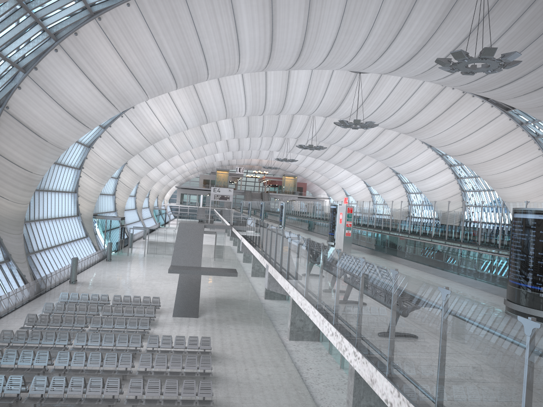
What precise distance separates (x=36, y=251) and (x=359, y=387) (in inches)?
1051

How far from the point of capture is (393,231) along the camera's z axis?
1966cm

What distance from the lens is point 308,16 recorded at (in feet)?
86.0

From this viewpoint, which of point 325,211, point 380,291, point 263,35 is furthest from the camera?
point 325,211

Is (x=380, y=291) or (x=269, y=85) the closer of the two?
(x=380, y=291)

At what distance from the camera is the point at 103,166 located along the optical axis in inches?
1787

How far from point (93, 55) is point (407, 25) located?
17767 mm

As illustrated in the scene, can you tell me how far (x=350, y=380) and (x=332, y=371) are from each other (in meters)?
5.83

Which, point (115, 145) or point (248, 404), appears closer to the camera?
point (248, 404)

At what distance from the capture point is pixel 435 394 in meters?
3.66

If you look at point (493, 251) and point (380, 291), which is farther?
point (493, 251)

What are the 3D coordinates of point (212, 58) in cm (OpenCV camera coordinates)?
(-356, -877, 2834)

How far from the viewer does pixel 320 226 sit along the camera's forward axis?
27.1 meters

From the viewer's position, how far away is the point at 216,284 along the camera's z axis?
37.5 metres

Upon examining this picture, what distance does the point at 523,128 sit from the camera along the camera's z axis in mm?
45948

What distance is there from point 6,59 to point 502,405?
2425 centimetres

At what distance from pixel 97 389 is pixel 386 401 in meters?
13.9

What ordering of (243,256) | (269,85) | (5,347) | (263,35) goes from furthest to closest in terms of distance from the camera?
(243,256) > (269,85) > (263,35) > (5,347)

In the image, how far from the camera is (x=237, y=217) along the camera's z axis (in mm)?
27045

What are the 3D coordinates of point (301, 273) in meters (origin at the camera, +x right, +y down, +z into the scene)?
(0.57, 1.30, 8.78)

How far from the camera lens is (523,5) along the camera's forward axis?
26.0 m

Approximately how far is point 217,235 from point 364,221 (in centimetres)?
3024

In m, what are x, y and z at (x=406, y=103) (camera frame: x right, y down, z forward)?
(13.32, -9.86, 46.41)
